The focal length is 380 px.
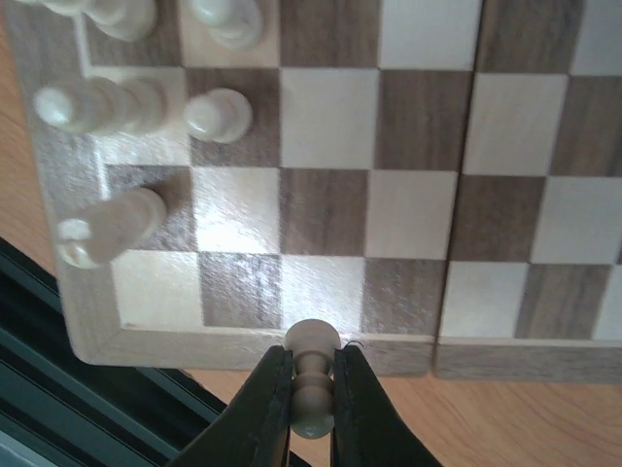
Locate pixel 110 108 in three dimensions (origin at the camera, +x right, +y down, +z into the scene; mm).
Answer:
(-50, -31, 94)

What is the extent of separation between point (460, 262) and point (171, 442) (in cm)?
17.7

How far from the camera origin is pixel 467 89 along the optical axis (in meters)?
0.116

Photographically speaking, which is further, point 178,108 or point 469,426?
point 469,426

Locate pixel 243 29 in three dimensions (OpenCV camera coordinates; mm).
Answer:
(-18, -55, 103)

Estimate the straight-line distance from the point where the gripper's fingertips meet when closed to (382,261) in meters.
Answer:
0.052

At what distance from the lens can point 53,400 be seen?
0.639 ft

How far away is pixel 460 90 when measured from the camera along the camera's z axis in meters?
0.116

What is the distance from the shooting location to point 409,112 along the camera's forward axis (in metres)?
0.118

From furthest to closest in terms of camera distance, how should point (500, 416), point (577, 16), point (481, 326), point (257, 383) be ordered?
point (500, 416) > point (481, 326) > point (577, 16) > point (257, 383)

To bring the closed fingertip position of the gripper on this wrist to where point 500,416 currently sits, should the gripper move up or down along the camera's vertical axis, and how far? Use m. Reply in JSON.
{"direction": "down", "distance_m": 0.057}

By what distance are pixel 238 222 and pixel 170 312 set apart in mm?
47

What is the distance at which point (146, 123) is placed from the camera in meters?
0.115

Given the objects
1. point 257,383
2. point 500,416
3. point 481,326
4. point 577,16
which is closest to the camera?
point 257,383

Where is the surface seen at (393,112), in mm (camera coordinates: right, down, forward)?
(25, -38, 119)

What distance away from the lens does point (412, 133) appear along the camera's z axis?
12.0 centimetres

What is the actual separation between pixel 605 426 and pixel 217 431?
0.707 feet

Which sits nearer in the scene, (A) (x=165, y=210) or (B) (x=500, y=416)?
(A) (x=165, y=210)

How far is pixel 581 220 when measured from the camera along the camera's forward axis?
12.8cm

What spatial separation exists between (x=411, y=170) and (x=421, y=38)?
1.54 inches

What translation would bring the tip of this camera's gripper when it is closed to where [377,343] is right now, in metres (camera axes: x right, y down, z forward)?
(0.024, 0.009, 0.050)

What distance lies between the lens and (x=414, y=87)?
4.57 inches

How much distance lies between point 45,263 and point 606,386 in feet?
0.870

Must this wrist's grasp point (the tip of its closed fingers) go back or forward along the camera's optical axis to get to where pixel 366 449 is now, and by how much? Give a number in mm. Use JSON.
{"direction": "back", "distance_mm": 43}

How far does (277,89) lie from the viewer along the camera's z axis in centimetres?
11.8

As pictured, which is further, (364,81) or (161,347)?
(161,347)

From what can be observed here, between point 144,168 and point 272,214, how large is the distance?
0.151 ft
